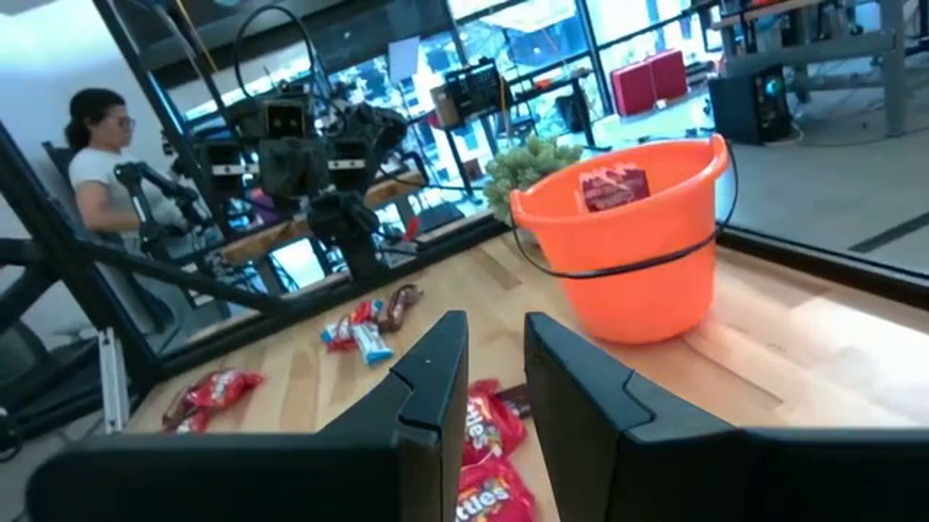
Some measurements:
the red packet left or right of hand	right
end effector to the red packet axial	0.358 meters
